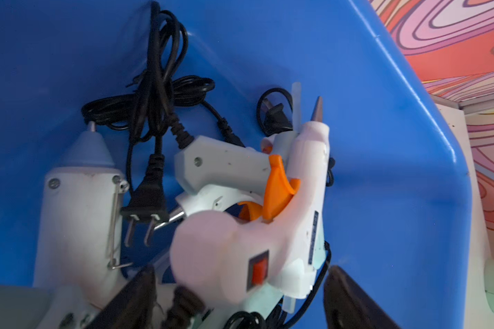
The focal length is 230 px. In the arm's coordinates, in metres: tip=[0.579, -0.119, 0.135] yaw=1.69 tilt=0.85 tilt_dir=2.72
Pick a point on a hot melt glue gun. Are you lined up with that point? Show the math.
Hot melt glue gun: at (294, 201)
Going straight down, the gripper lands at: (237, 277)
Gap right in the image ≈ 0.042 m
Gap up in the image ≈ 0.029 m
Image right, in the arm's axes = (cos(yaw), sin(yaw)) = (cos(1.69), sin(1.69)) = (-0.119, 0.993)
Image up, in the arm's axes = (-sin(yaw), cos(yaw)) = (-0.993, -0.119)
Move = gap right × image right + gap up × image up = 0.042 × (-0.119, 0.993) + 0.029 × (-0.993, -0.119) = (-0.034, 0.038) m
New position = tip + move = (0.579, -0.119) + (-0.034, 0.038) = (0.545, -0.081) m
Length of the move = √((-0.034)² + 0.038²) = 0.051 m
Lined up (within 0.02 m)? 0.051 ≥ 0.02, so no
